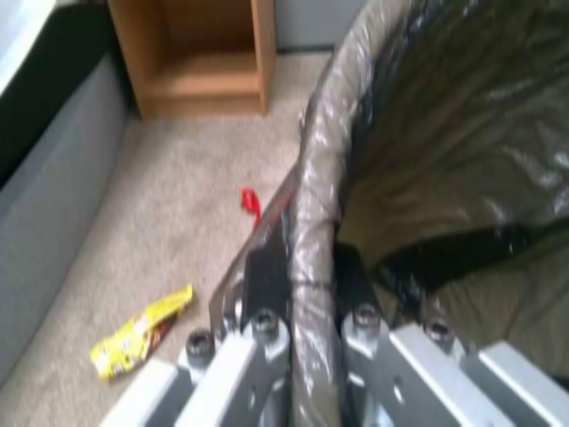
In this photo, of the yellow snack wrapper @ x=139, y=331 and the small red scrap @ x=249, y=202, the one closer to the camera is the yellow snack wrapper.
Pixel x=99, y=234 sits 0.769 m from the camera.
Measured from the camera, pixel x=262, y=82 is 0.991 m away.
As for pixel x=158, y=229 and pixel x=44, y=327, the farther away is pixel x=158, y=229.
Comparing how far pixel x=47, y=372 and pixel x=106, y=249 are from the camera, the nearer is pixel x=47, y=372.
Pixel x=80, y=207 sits 0.733 m from the camera.
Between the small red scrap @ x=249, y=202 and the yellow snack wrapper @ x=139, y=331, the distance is 0.326 m.
